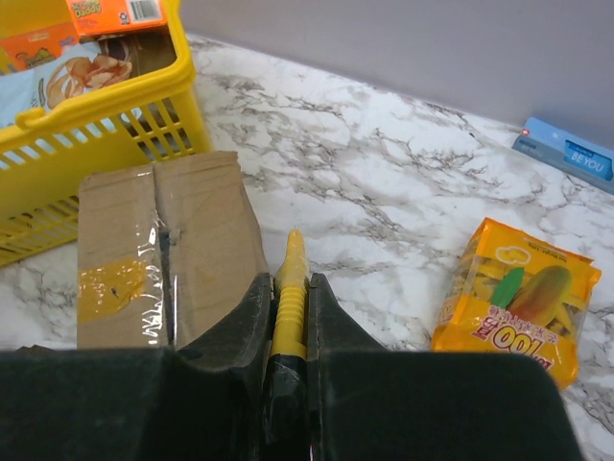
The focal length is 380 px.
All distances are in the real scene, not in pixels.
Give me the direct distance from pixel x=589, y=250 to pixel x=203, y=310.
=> approximately 19.0 in
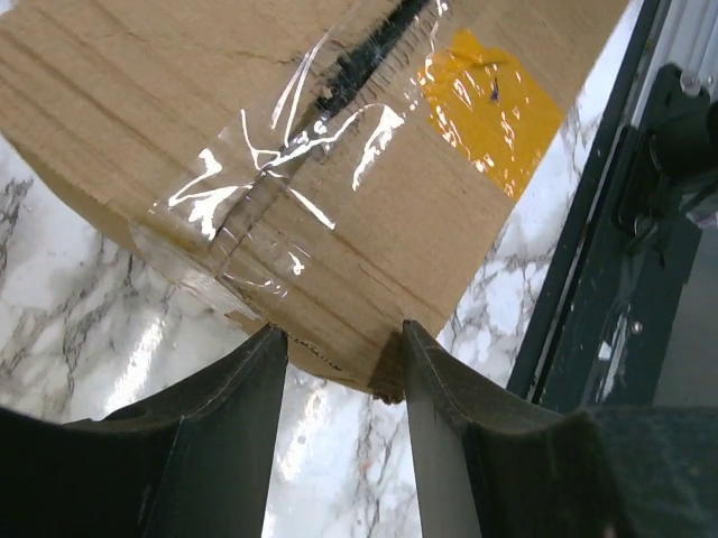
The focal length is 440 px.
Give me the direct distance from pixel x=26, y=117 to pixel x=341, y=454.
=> approximately 10.9 in
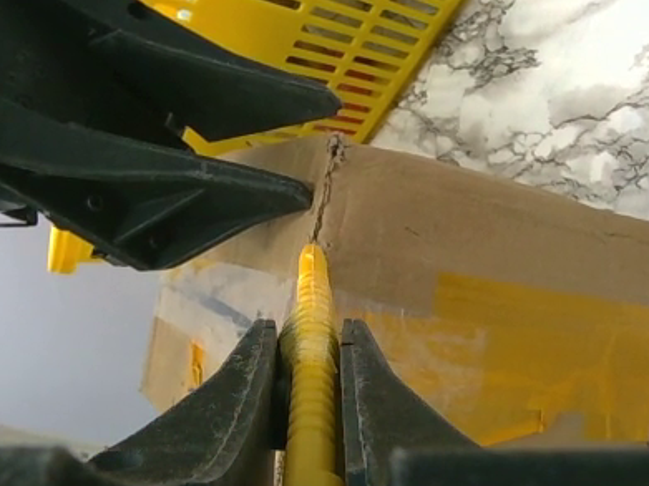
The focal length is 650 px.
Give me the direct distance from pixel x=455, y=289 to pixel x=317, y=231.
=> approximately 2.4 in
